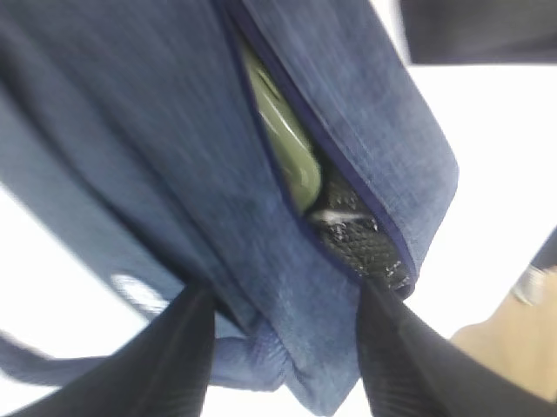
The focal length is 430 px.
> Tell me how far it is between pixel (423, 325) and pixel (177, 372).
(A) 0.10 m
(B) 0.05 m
(B)
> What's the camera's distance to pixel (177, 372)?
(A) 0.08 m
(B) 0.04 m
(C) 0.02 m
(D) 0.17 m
(A)
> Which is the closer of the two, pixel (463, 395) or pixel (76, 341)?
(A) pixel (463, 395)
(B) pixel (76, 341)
(A)
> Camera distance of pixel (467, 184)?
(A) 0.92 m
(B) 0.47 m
(B)
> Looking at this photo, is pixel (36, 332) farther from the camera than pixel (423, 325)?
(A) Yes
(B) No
(A)
